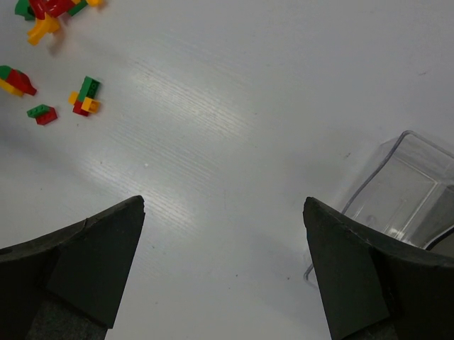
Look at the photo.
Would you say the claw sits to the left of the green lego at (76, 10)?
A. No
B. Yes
A
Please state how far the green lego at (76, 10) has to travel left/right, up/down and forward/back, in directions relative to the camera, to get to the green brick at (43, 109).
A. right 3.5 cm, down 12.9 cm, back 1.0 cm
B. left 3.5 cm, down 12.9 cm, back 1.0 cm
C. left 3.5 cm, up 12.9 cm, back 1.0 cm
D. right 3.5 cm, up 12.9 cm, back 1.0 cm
B
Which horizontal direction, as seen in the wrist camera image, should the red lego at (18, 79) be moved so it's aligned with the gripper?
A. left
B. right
B
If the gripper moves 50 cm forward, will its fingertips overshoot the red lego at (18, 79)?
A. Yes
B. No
A
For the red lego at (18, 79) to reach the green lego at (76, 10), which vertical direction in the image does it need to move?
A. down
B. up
B
